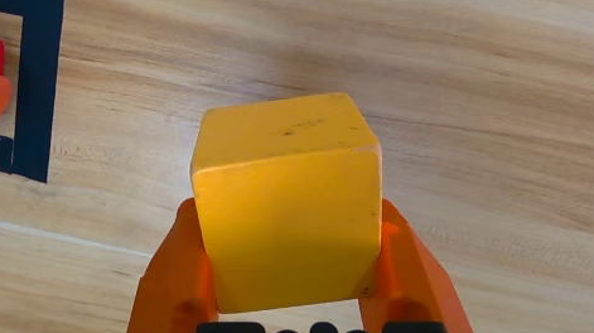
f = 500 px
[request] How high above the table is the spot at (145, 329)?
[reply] 0.161 m
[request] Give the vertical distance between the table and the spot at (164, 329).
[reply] 0.161 m
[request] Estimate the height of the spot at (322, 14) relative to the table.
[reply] 0.000 m
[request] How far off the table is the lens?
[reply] 0.246 m
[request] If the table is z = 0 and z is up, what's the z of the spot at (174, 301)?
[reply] 0.154 m
